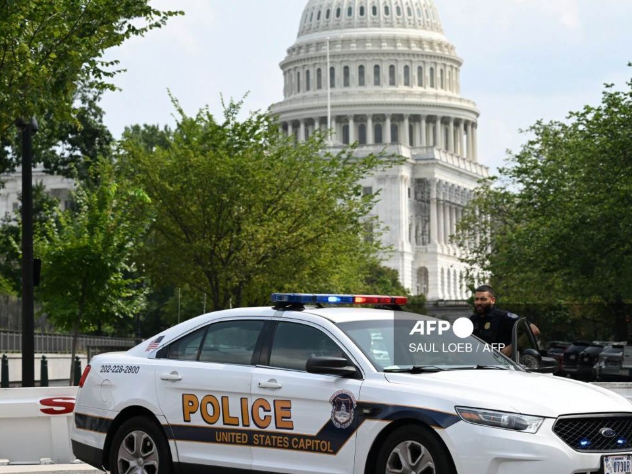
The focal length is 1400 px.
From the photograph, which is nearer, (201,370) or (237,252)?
(201,370)

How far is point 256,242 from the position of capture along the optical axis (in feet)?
130

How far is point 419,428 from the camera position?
377 inches

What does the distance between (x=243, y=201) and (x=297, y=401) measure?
29.7m

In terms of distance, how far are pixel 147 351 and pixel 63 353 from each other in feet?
128

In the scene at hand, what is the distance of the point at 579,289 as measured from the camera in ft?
158

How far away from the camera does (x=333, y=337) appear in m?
10.3

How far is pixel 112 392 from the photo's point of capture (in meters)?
11.5

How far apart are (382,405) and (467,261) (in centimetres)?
5582

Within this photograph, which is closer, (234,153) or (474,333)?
(474,333)

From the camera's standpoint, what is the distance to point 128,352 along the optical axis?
11.8m

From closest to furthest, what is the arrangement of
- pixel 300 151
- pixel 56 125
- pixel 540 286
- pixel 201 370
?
pixel 201 370 < pixel 56 125 < pixel 300 151 < pixel 540 286

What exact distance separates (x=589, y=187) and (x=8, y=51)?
24735 mm

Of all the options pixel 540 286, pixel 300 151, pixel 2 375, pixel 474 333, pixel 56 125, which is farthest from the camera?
pixel 540 286

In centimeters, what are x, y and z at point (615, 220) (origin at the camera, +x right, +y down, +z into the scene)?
(851, -48, 3961)

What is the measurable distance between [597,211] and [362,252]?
1214cm

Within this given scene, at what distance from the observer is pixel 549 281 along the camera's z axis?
5516 centimetres

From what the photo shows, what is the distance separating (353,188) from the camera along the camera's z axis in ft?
144

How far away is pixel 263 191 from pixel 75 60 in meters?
20.3

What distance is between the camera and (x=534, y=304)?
63.6 metres

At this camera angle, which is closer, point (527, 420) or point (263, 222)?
point (527, 420)

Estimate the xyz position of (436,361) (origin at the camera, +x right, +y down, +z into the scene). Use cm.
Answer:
(89, 92, 1036)

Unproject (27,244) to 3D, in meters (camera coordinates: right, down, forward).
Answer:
(-4.14, 0.11, 20.22)
